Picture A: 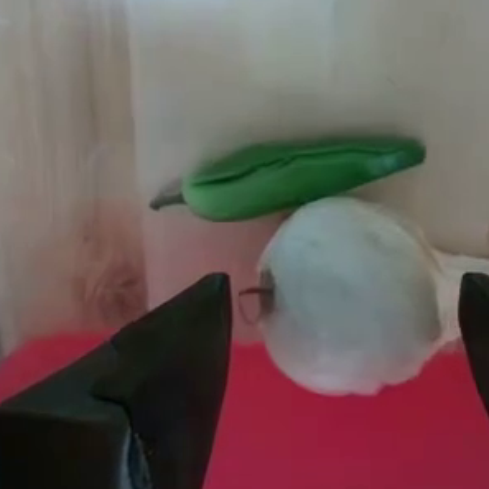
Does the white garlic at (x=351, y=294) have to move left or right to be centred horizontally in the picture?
Left.
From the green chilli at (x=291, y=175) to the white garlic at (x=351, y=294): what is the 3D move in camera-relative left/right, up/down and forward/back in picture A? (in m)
0.012 metres to the right, then 0.024 metres down, then 0.009 metres back.
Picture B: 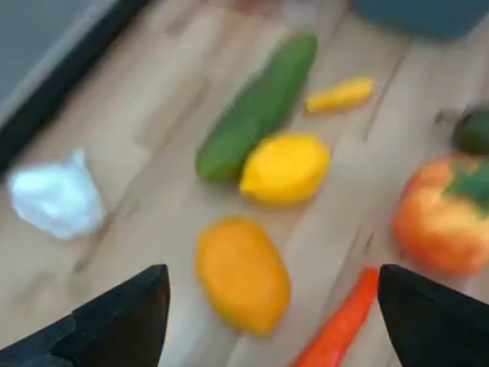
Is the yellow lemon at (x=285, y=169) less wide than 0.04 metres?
No.
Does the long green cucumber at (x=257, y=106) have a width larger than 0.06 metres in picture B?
No.
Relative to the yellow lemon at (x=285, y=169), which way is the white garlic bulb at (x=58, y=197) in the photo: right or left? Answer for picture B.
Left.
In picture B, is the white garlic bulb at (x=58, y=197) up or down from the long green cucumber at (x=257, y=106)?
Down.
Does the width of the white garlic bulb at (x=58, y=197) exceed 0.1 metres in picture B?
No.
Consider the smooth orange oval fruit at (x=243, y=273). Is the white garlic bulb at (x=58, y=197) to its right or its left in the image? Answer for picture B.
Left.
